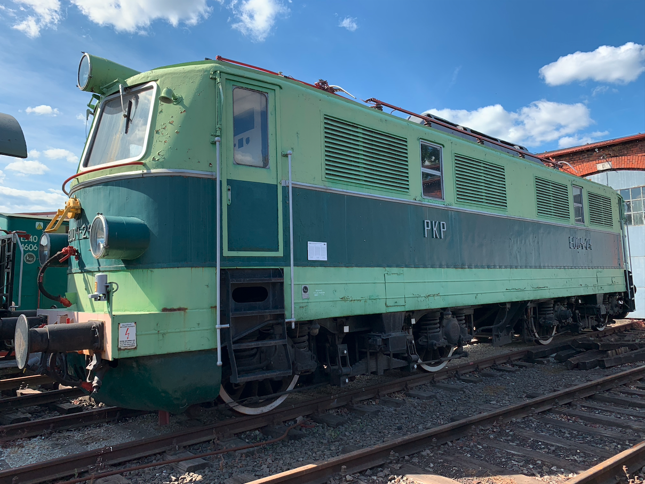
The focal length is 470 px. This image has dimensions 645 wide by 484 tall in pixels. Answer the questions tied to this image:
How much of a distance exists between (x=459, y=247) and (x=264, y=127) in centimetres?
370

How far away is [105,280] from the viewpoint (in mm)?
4281

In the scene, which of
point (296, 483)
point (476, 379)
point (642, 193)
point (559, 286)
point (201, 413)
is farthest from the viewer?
point (642, 193)

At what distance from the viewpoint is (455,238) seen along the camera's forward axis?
713 centimetres

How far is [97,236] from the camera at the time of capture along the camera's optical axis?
13.9 feet

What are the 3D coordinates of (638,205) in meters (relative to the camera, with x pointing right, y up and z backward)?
(11.61, 1.35, -17.39)

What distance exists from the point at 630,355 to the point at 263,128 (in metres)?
8.24

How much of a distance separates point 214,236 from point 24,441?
3011 mm

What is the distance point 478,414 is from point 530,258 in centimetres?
415

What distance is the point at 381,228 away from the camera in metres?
6.04

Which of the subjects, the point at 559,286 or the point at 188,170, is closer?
the point at 188,170

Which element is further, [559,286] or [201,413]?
[559,286]

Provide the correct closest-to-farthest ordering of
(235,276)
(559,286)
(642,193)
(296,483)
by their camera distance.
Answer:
(296,483)
(235,276)
(559,286)
(642,193)

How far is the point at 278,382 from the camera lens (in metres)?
5.46

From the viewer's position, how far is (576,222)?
34.7ft

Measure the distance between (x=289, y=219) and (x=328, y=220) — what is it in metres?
0.60

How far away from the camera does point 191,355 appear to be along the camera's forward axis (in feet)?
14.1

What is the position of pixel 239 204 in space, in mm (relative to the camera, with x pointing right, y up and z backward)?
(-816, 371, -4645)

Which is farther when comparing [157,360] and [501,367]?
[501,367]

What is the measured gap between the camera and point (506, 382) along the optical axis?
758cm

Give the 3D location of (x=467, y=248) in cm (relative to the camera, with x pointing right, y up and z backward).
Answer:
(223, -10, -732)

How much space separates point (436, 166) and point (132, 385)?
16.5ft

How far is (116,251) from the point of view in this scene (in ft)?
13.6
